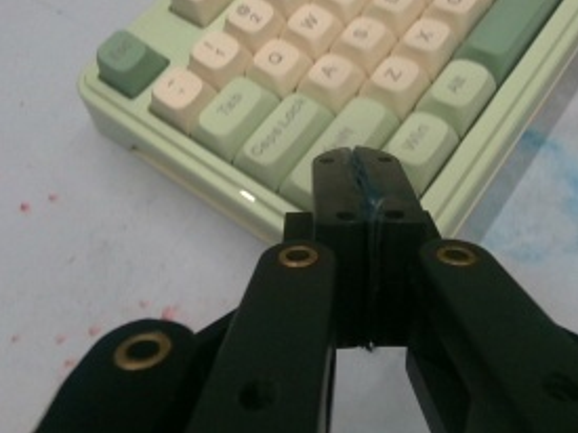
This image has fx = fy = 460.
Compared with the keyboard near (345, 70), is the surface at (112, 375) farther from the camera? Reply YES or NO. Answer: NO
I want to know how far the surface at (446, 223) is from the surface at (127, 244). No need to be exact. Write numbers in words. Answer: one hundred fifteen millimetres
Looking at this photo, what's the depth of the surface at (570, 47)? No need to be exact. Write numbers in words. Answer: one hundred forty-eight millimetres
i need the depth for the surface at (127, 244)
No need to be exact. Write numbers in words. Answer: one hundred seventy-four millimetres
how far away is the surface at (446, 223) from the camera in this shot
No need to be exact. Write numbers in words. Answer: one hundred thirty millimetres
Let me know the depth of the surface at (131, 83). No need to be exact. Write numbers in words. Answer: one hundred sixty-three millimetres
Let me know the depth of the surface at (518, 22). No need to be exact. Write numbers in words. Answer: one hundred forty-three millimetres
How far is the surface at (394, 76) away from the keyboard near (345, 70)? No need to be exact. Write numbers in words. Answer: sixteen millimetres
